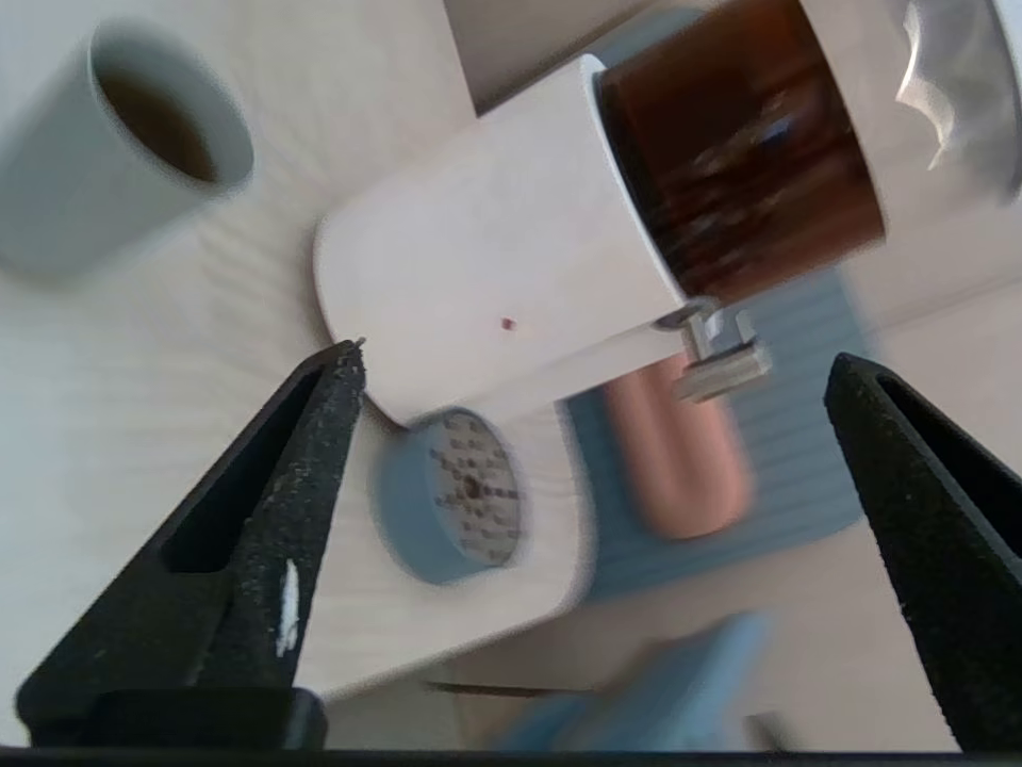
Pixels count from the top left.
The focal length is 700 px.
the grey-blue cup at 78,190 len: 13.0 centimetres.
